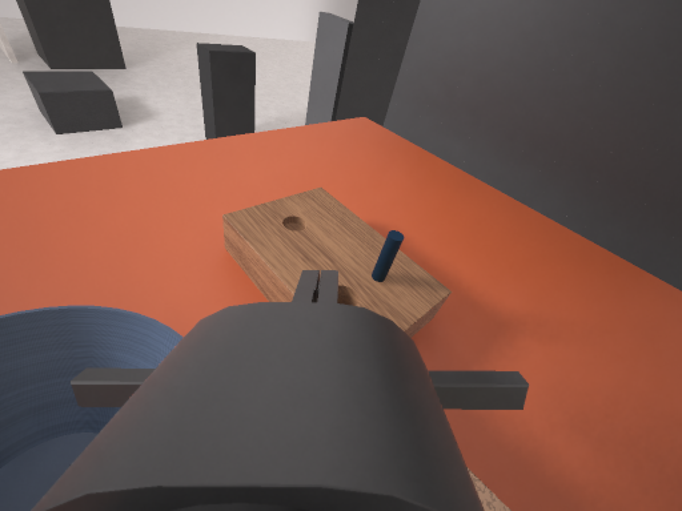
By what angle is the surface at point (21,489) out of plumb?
90°

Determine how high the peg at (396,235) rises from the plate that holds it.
4.6 centimeters

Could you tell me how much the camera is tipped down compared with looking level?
42°

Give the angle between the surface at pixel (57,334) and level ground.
53°

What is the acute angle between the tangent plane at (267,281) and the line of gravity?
0°

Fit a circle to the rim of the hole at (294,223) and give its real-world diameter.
2.2 centimeters

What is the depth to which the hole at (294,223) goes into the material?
0.8 centimeters

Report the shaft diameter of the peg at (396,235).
1.2 centimeters

